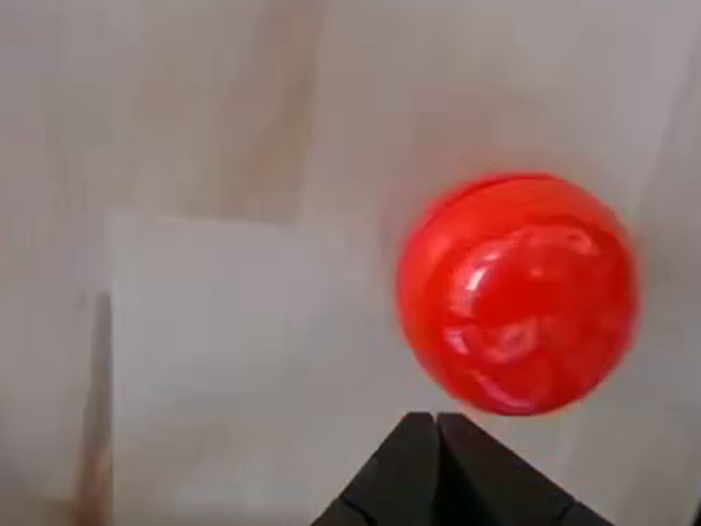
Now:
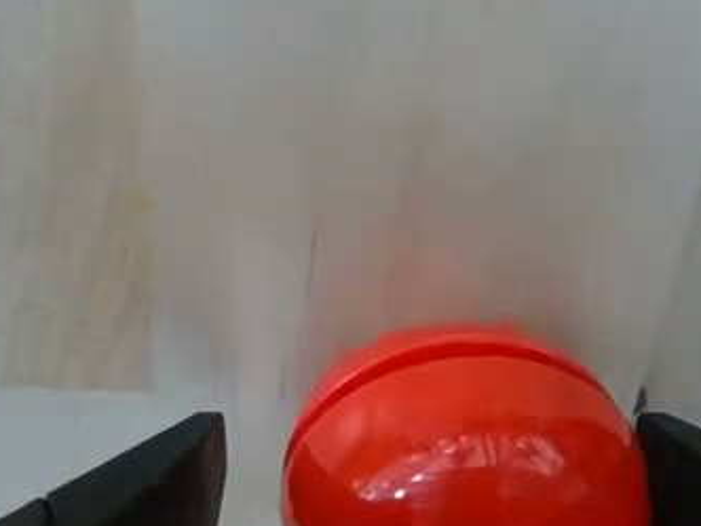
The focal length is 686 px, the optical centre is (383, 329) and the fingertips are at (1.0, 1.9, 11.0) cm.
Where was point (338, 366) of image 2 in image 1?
[428, 208]
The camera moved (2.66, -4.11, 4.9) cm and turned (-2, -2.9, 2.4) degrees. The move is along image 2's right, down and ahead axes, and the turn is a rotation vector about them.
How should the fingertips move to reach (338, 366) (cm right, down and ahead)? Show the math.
Match in image 1: (428, 208)
Lens distortion: small
With the camera's turn undone = (428, 208) rotated by (2, 2.9, -2.4) degrees = (458, 180)
Shift in y = 180 - 366 = -186 px
Pixels from centre = 180 - 329 = -149 px
Depth = (focal length * move down - pixels from centre * move ahead) / shift = (686 * (-4.11) - (-149) * 4.9) / (-186) = (-2819.46 - (-730.1)) / (-186) = -2089.36 / (-186) = 11.2 cm
Right of the camera = (x - centre x) * depth / focal length = (338 - 383) * 11.2 / 686 = -0.7 cm
Down from the camera = (y - centre y) * depth / focal length = (366 - 329) * 11.2 / 686 = 0.6 cm
From the fingertips = (right, down, depth) - fingertips = (-0.7, 0.6, 11.2) - (1.0, 1.9, 11.0) = (-1.7, -1.3, 0.2) cm
Between the fingers? maybe
